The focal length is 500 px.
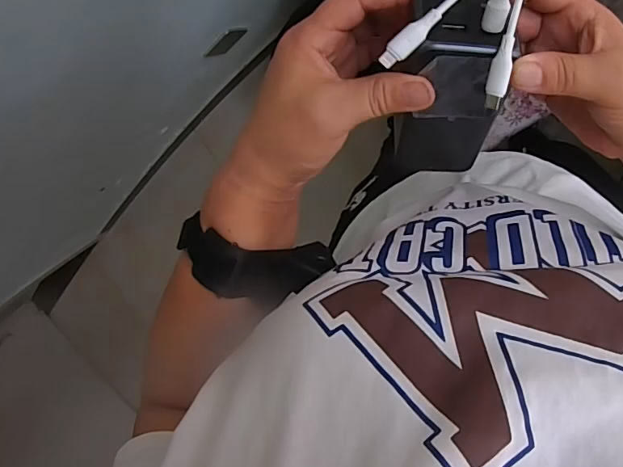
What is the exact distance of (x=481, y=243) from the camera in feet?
0.834

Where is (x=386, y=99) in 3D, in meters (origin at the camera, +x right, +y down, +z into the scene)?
(0.034, -0.066, 0.236)

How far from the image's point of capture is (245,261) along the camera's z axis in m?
0.299

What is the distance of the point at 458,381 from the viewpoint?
185 mm

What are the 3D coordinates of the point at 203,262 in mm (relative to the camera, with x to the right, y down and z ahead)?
(-67, 17, 302)

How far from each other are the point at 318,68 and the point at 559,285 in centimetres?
16.0

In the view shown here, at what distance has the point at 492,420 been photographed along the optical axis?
164mm

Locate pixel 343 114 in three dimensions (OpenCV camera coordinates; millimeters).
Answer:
(14, -59, 243)

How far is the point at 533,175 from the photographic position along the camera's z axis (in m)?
0.363

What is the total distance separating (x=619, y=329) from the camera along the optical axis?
0.175 m

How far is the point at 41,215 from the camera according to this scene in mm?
1127

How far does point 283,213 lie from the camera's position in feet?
1.015

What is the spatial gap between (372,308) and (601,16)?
195 mm

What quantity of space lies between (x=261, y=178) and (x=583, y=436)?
0.682 ft

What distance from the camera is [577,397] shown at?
162mm

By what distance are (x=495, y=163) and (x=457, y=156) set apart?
10.0 cm
